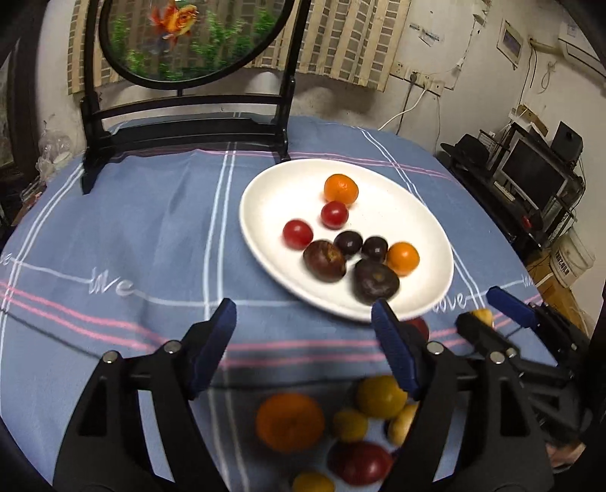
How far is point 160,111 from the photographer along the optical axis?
2.476ft

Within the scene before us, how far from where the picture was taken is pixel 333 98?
892 millimetres

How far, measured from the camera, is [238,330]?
0.172 meters

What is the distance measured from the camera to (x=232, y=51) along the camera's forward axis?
0.793 ft

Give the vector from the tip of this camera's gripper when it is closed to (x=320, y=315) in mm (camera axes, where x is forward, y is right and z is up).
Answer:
(65, 16, -31)

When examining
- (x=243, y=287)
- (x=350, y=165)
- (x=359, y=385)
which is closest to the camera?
(x=359, y=385)

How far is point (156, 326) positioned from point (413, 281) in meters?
0.256

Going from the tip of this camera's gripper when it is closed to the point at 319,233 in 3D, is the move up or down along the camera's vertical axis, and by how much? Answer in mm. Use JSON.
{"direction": "up", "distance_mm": 43}

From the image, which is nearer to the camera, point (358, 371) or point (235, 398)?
point (235, 398)

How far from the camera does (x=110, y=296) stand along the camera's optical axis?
5.73 inches

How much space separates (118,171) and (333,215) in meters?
0.345

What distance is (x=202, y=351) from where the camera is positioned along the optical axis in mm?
73

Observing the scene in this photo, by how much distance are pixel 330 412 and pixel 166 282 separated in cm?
17.8

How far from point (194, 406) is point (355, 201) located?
0.985 feet

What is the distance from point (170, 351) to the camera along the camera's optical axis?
0.223 feet

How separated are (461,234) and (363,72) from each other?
77.2cm

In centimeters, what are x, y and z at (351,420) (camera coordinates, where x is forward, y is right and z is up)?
(12.2, 3.4, -12.4)

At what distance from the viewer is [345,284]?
0.716 ft

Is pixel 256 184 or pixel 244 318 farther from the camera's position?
pixel 256 184

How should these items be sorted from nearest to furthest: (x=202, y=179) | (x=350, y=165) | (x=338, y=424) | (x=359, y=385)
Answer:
(x=338, y=424), (x=359, y=385), (x=202, y=179), (x=350, y=165)

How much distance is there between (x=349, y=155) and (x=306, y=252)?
0.271 m

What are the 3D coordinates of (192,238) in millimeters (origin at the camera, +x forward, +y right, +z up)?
(222, -114, 1)

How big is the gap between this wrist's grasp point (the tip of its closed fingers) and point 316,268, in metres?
0.073

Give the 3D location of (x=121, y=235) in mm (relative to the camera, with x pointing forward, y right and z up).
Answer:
(204, -204, 6)

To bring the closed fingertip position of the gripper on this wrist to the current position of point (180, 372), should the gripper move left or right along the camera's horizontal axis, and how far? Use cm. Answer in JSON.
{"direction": "left", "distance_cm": 4.3}

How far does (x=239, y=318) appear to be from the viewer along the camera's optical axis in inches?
7.04

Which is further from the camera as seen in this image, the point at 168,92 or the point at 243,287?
the point at 168,92
